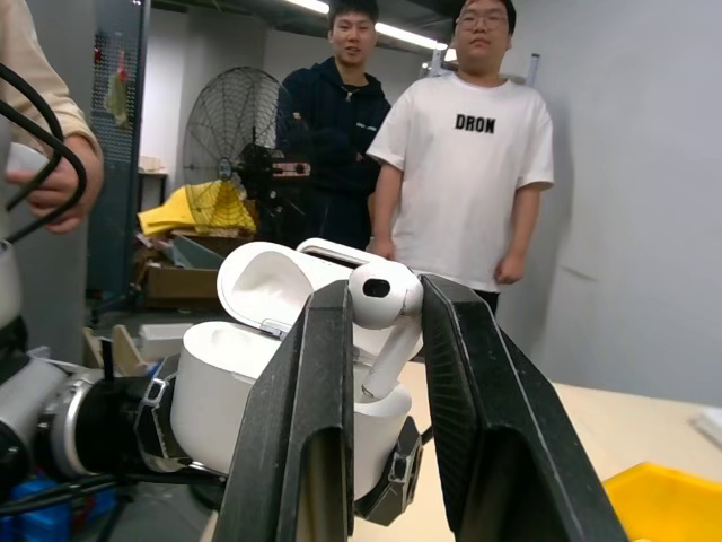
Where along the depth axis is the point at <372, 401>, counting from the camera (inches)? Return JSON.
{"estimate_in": 5}
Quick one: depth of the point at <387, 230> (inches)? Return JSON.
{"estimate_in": 57}
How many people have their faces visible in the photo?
Two people
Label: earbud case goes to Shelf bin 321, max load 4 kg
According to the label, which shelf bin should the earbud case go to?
The earbud case should go to shelf bin 321.
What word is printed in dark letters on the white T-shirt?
DRON
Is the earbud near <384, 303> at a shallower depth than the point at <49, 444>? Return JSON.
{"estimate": true}
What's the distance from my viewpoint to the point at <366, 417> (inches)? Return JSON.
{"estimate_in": 5}
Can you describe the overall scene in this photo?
A black gripper holds a white earbud beside an open white case in the foreground. People stand in the room behind, near a large fan and some boxes. A pale tabletop and a bright yellow object are at the lower right.
